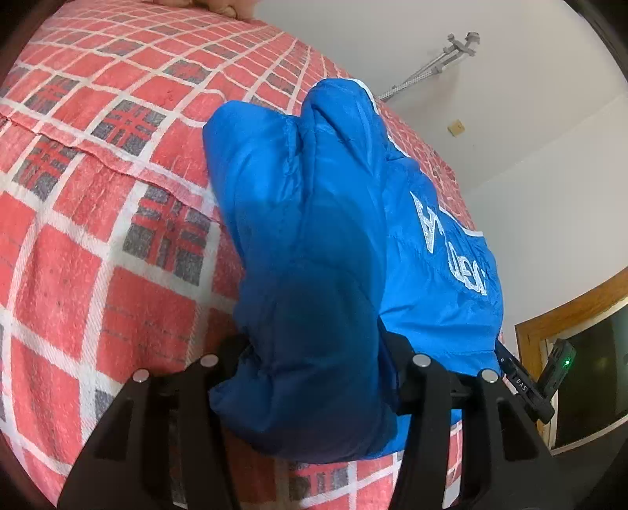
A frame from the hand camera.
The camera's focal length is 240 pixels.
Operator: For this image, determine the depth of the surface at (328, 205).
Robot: Roughly 9.9 centimeters.
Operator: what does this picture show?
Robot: a wide-angle view of a black gripper at a puffy blue garment lying on a red and white checked cover.
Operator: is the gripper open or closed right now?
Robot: it looks open
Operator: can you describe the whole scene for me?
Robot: a shiny blue puffy garment with white lettering lies on a bed or similar surface covered in red, white and grey checked fabric. black gripper fingers reach in from the bottom of the view, right by the garment. behind it there are plain pale walls, a metal fixture up high and a wood-framed dark panel on the right.
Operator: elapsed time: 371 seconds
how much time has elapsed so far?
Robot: 371 seconds have elapsed.
